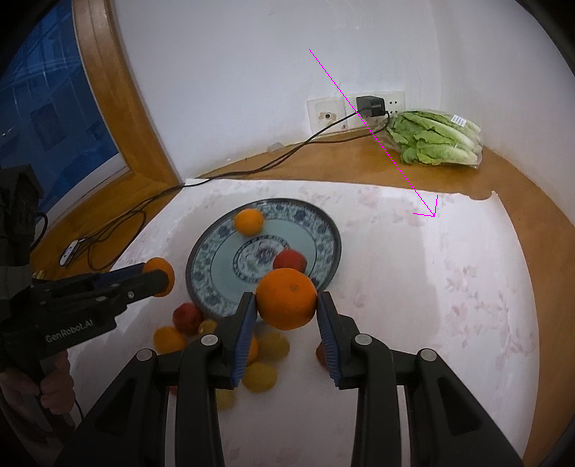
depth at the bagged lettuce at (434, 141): 12 inches
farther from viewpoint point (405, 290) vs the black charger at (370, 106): The black charger at (370, 106)
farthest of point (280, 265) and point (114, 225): Point (114, 225)
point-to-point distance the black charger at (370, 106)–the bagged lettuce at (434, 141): 6 inches
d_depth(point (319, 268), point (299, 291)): 4 inches
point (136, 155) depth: 15 inches
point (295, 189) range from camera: 13 inches
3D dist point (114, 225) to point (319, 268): 20 inches
